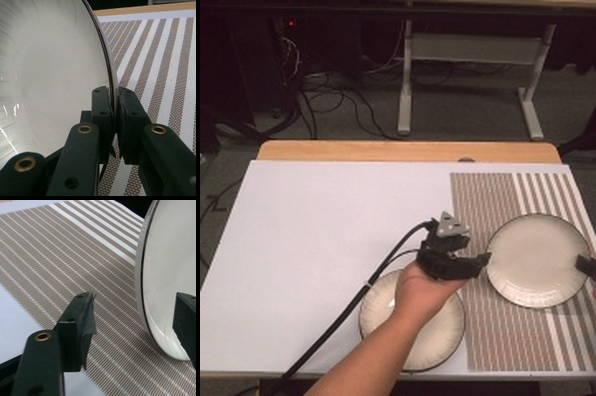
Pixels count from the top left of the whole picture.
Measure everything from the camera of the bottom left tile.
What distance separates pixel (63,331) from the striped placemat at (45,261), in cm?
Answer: 18.3 cm
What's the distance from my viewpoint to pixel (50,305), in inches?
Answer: 7.7 in
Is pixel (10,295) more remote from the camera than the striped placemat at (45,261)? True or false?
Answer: False
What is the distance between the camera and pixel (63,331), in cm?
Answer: 7.3 cm
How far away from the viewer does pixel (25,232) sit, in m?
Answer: 0.269 m
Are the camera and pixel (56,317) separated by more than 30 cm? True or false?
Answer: False
